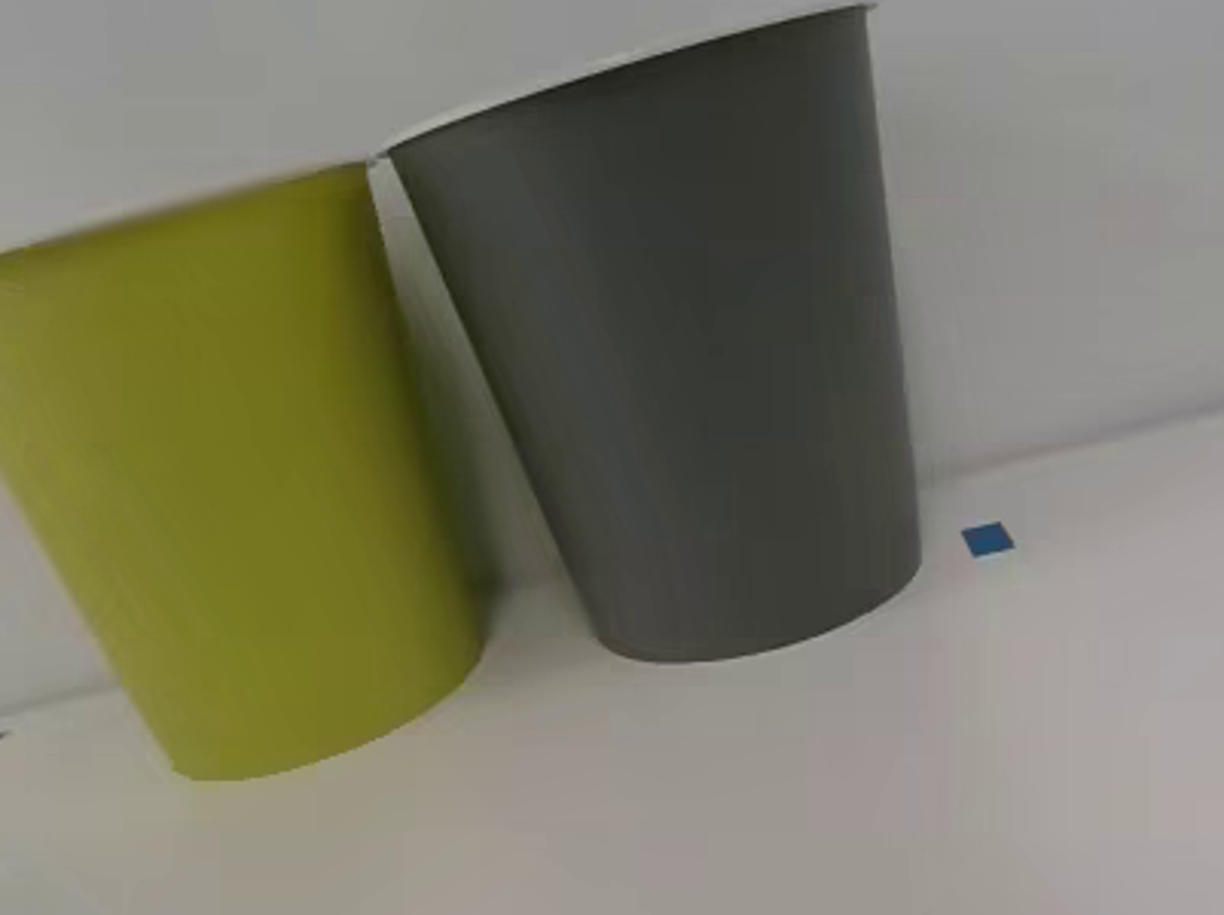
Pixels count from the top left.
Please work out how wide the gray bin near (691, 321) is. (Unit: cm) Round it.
16 centimetres
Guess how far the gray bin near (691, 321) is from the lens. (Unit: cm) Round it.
44 centimetres
